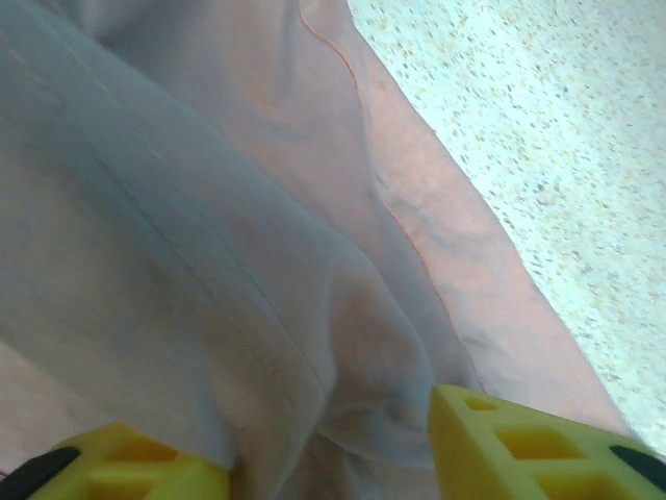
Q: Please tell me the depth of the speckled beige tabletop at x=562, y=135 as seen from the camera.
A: 25.0 cm or so.
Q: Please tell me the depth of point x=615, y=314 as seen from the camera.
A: 23.7 cm or so.
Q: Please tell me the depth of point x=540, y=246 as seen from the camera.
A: 21.7 cm or so.
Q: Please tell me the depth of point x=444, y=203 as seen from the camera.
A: 17.5 cm or so.
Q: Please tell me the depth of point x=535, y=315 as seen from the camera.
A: 19.3 cm or so.
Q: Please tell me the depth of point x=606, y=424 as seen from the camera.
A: 20.8 cm or so.
